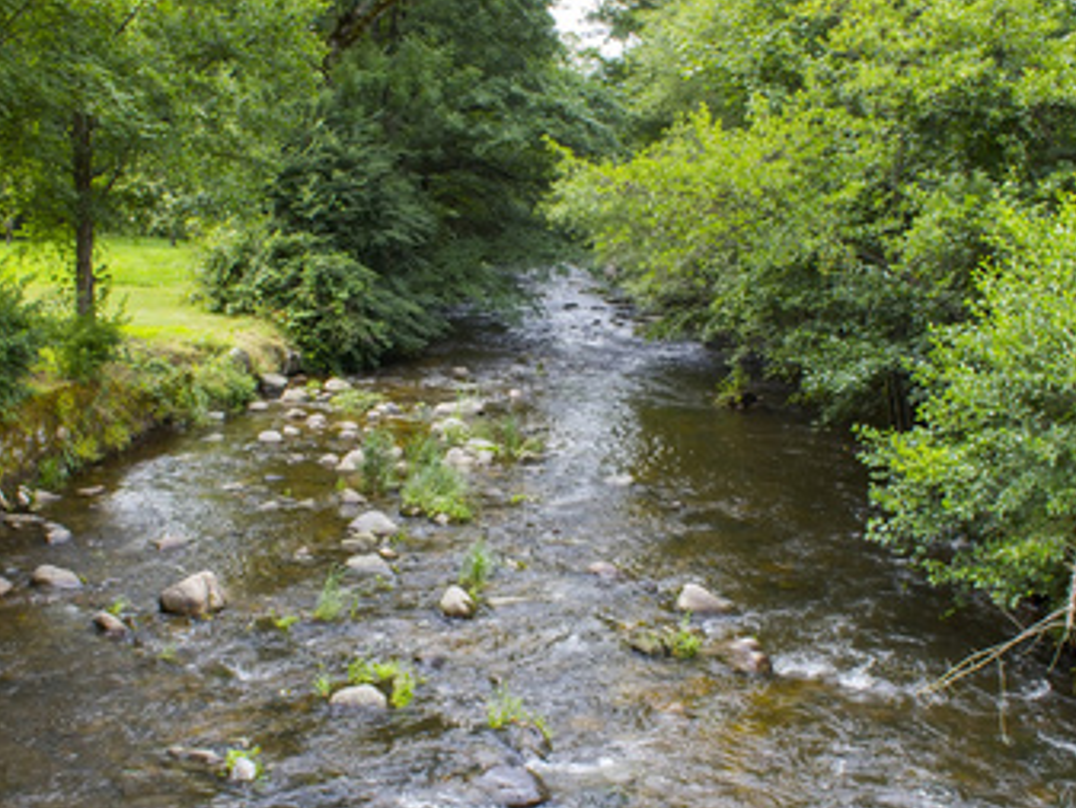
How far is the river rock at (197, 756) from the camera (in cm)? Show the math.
Endpoints: (165, 751), (224, 759)
Real size ≈ 37.7 cm
Size in pixels = √((224 − 165)² + (759 − 751)²) = 60 px
Focal length ≈ 810 px
Distance from the camera = focal length × real size / size in pixels = 810 × 37.7 / 60 = 509.0 cm
